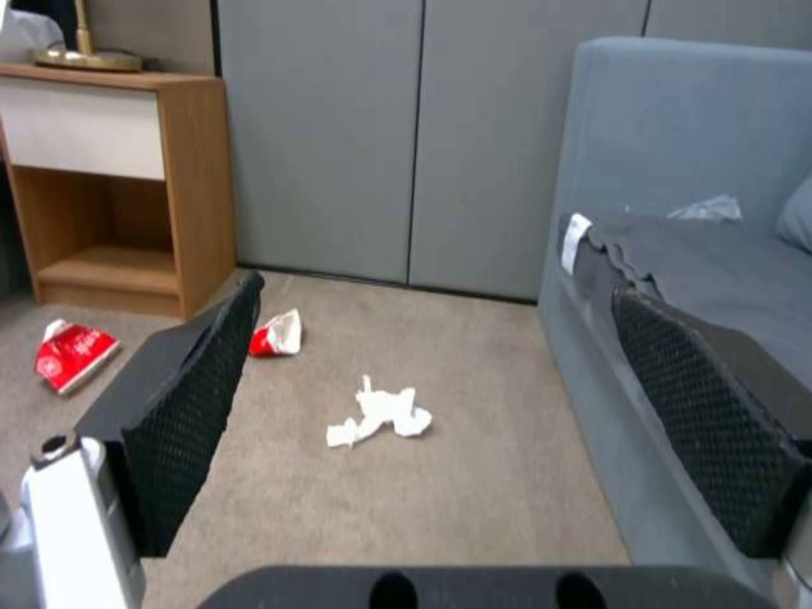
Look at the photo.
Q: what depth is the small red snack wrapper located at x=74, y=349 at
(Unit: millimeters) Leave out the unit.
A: 859
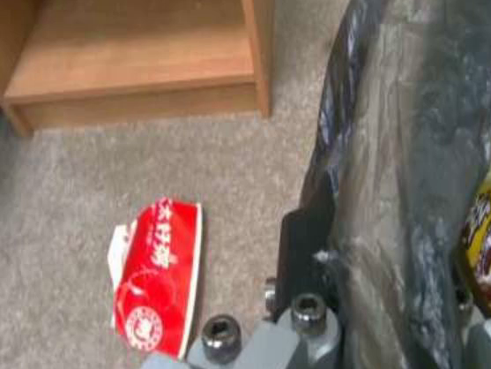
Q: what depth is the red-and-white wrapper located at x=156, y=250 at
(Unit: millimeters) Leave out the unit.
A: 539
